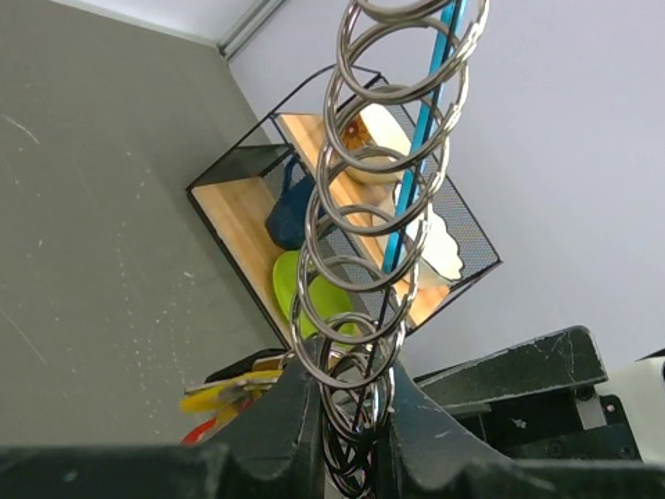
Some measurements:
The point at x=125, y=50 has a depth from the camera of 75.9 centimetres.
A straight line from the point at x=125, y=50 to the point at x=259, y=334 would be 43.4 centimetres long.
In this photo, of the point at x=424, y=347 and the point at x=147, y=287, the more distant one is the point at x=424, y=347.
